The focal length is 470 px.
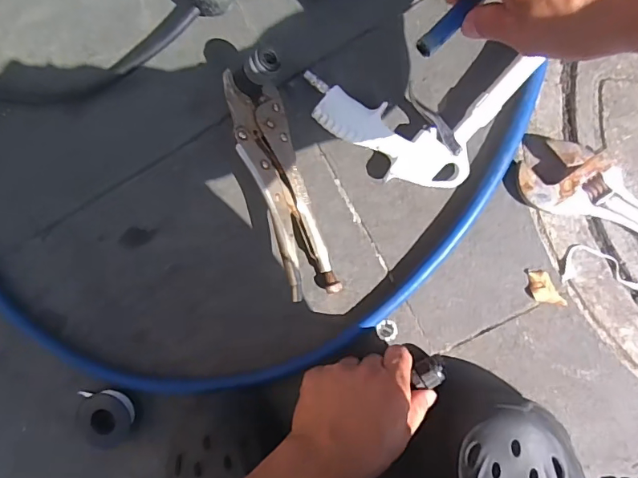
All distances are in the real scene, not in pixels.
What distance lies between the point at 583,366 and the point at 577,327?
0.04m

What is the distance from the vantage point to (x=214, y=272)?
47.2 cm

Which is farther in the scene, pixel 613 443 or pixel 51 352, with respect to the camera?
pixel 51 352

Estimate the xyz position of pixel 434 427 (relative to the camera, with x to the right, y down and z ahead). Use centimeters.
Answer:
(11.1, 18.2, 45.8)

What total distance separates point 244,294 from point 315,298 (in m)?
0.07

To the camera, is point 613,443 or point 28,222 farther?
point 28,222

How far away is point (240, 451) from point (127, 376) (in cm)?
15.8

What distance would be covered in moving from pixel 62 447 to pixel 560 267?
536 mm

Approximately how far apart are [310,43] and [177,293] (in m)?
0.29

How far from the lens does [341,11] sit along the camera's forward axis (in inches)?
18.45

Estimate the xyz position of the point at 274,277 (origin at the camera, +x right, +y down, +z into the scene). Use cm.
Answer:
(-4.5, 3.8, 46.9)

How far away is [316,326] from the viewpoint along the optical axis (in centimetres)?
46.8

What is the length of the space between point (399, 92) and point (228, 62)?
0.571 feet

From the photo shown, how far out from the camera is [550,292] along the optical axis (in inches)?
17.49

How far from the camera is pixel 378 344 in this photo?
45.2cm

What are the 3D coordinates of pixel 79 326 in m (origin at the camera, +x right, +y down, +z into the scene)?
(-0.253, 0.092, 0.490)

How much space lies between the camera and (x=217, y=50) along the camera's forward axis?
474mm

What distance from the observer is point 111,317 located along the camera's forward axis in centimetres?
48.9

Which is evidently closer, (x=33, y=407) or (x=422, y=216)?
(x=422, y=216)

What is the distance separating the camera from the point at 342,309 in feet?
1.52

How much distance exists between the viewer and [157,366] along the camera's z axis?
48.8 centimetres
